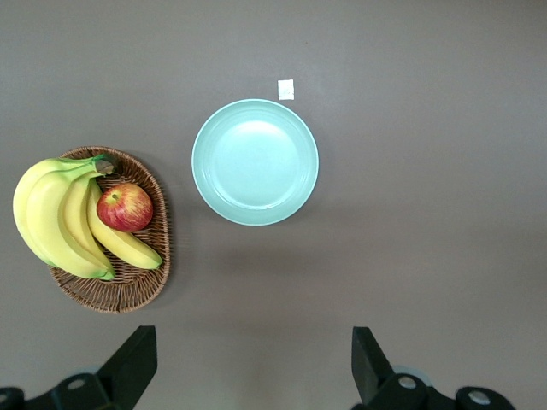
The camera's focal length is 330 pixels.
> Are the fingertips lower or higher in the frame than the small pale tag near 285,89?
Lower.
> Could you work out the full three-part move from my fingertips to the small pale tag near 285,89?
Right 2 centimeters, then up 22 centimeters, then forward 37 centimeters.
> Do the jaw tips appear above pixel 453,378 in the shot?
Yes.
